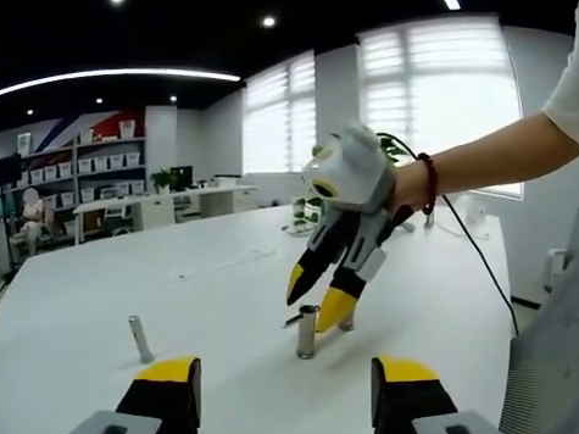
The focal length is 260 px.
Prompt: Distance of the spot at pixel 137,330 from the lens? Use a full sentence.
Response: The z-distance from the camera to the spot at pixel 137,330 is 23.3 cm.

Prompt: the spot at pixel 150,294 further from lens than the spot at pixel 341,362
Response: yep

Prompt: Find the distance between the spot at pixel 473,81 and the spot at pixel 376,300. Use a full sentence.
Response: Measured point to point, the spot at pixel 473,81 and the spot at pixel 376,300 are 259.5 cm apart.

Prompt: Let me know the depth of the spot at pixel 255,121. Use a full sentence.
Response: Looking through the camera, the spot at pixel 255,121 is about 413.8 cm away.

